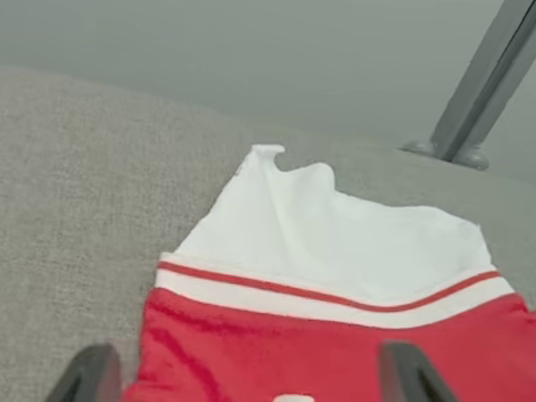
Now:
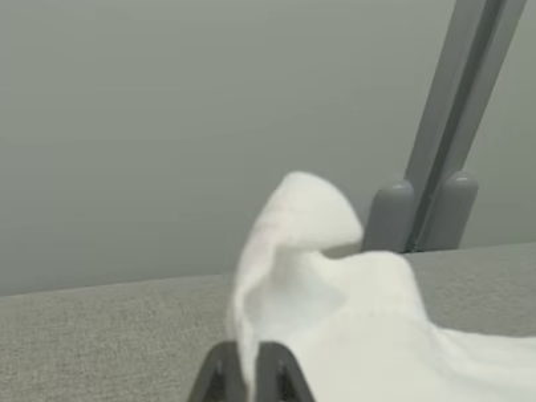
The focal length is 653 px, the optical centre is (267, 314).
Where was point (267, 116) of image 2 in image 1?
[332, 50]
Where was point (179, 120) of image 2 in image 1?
[263, 32]
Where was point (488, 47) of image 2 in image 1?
[523, 46]
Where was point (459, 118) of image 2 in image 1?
[486, 101]
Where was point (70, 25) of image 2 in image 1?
out of view
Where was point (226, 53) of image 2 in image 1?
out of view
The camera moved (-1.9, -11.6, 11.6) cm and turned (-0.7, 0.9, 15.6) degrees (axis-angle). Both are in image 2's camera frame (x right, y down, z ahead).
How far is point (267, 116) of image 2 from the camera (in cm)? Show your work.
Match in image 1: (332, 50)
Lens distortion: small
Corrected for the turn = (332, 50) rotated by (0.7, -0.9, -15.6) degrees = (247, 34)
Parallax in y = 34 - 116 = -82 px
Pixels from centre = 34 - 314 = -280 px
Depth = (focal length × move down - pixels from centre × move ahead) / parallax = (653 × (-11.6) - (-280) × 11.6) / (-82) = (-7574.8 - (-3248)) / (-82) = -4326.8 / (-82) = 52.8 cm
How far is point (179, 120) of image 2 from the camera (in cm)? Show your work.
Match in image 1: (263, 32)
Lens distortion: small
Corrected for the turn = (263, 32) rotated by (0.7, -0.9, -15.6) degrees = (176, 35)
Parallax in y = 35 - 120 = -85 px
Pixels from centre = 35 - 314 = -279 px
Depth = (focal length × move down - pixels from centre × move ahead) / parallax = (653 × (-11.6) - (-279) × 11.6) / (-85) = (-7574.8 - (-3236.4)) / (-85) = -4338.4 / (-85) = 51.0 cm
